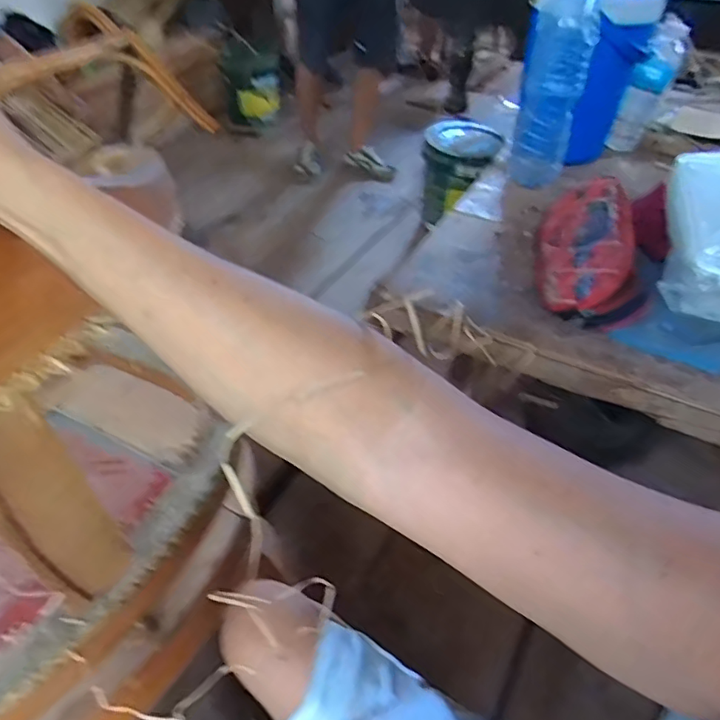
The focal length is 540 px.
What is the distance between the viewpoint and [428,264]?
2.182 feet

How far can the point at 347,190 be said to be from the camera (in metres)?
2.109

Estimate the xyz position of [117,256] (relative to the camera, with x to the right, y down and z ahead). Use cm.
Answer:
(-12.3, -5.2, 27.5)

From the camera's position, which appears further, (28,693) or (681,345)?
(681,345)

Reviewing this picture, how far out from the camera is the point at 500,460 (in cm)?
25.4

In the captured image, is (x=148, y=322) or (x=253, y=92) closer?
(x=148, y=322)

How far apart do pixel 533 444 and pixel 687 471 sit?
1.099 meters

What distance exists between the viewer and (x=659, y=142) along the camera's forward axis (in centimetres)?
89.3

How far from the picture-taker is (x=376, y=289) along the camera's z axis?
64.9cm

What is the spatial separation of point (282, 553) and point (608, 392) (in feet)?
1.592

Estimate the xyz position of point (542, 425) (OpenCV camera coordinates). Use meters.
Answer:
(0.413, 0.148, 1.234)

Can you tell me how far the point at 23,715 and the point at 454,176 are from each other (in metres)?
1.712

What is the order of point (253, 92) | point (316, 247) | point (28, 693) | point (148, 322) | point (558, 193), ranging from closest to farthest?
point (148, 322), point (28, 693), point (558, 193), point (316, 247), point (253, 92)

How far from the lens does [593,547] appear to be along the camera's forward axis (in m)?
0.222

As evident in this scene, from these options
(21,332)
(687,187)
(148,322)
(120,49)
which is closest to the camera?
(148,322)

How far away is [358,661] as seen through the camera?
0.538m

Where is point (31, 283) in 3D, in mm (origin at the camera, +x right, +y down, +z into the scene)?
(-194, -45, 321)

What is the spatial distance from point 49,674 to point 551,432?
106.6cm

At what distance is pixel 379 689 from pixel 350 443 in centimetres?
36.9

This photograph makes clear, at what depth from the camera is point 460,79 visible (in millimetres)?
1690

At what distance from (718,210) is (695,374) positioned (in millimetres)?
170

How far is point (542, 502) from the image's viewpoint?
0.235 metres

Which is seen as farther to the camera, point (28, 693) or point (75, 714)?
point (75, 714)
